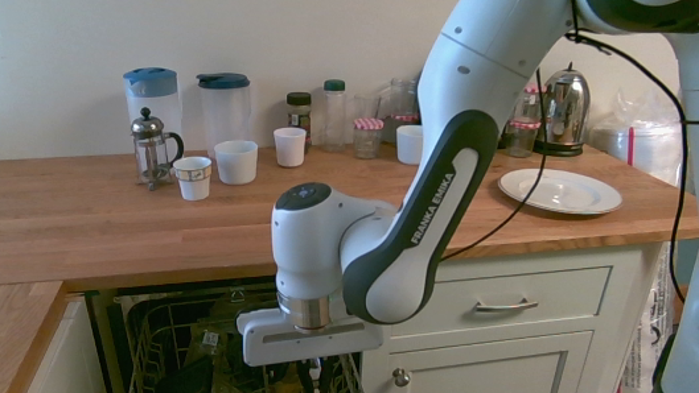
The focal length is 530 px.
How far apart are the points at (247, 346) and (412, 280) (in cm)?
27.2
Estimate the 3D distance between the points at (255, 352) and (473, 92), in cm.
44.1
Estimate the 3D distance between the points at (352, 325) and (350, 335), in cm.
1.7
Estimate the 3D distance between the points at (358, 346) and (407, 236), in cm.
25.5
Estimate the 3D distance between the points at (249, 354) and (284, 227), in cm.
20.9
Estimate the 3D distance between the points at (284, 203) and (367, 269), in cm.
13.9
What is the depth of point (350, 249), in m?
0.62
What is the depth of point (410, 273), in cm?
56.5
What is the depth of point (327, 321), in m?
0.69
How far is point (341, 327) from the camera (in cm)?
73.1
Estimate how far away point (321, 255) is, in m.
0.64
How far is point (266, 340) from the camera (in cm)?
72.5
